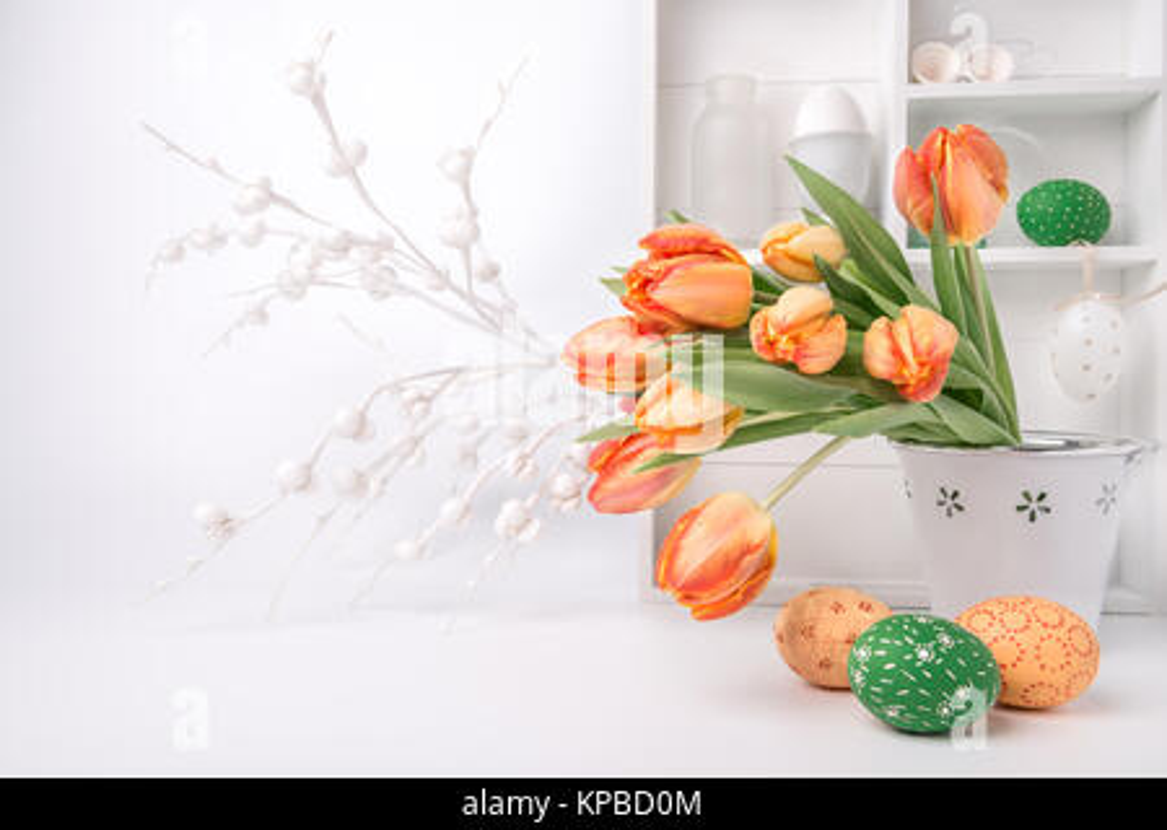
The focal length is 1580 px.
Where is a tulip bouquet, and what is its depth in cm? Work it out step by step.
Position in the image: (797, 354)
Endpoints: (595, 504), (1004, 198)
Span in the image = sqrt((1004 - 595)^2 + (504 - 198)^2) = 511 px
True span: about 20.4 cm
Distance = focal length * true span / span in the image = 1580 * 20.4 / 511 = 63.1 cm
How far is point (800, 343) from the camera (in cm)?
59.3
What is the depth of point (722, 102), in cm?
84.2
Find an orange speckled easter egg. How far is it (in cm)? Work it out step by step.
Position in the image: (1036, 649)
Endpoints: (973, 605), (1087, 686)
Span in the image = sqrt((1087 - 973)^2 + (686 - 605)^2) = 140 px
True span: about 5.4 cm
Distance = focal length * true span / span in the image = 1580 * 5.4 / 140 = 60.9 cm
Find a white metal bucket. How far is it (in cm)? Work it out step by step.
Position in the image: (1020, 517)
Endpoints: (916, 527), (1119, 509)
Span in the image = sqrt((1119 - 916)^2 + (527 - 509)^2) = 204 px
True span: about 8.8 cm
Distance = focal length * true span / span in the image = 1580 * 8.8 / 204 = 68.2 cm
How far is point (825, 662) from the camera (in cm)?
63.9
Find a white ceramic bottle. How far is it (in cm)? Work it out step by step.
Position in the image: (732, 162)
Endpoints: (730, 76), (737, 242)
Span in the image = sqrt((737 - 730)^2 + (242 - 76)^2) = 166 px
True span: about 8.9 cm
Distance = focal length * true span / span in the image = 1580 * 8.9 / 166 = 84.7 cm
